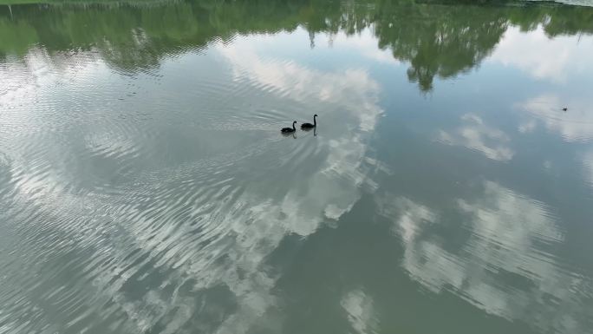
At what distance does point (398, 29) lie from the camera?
25531mm

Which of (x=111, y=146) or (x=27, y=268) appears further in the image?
(x=111, y=146)

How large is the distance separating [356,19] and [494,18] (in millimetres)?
10704

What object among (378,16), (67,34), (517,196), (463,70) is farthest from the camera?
(378,16)

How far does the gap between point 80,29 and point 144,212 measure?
23978mm

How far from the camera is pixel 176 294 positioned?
6.01 m

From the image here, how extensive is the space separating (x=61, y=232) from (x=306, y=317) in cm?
514

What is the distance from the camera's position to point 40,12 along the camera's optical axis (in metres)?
32.5

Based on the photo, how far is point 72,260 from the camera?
6543 millimetres

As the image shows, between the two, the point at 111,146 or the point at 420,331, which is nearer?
the point at 420,331

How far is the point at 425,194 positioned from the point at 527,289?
2.92 m

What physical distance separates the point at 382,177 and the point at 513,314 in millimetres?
4196

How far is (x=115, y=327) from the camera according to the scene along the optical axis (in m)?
5.52

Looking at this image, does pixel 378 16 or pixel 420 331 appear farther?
pixel 378 16

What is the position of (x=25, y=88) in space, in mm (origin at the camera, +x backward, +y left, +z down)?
(-14422, 10833, -3120)

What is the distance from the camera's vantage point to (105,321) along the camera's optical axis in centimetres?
558

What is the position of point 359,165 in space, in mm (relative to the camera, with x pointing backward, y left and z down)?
(-9695, -1690, -47)

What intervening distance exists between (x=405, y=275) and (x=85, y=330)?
5.28 metres

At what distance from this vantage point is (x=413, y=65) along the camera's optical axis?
17.7 metres

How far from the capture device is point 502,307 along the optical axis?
19.5 feet

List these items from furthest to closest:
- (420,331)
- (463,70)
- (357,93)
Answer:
(463,70) > (357,93) > (420,331)

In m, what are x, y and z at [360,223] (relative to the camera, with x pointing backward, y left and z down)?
(-7.71, -1.36, 1.21)

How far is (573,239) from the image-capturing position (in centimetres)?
730
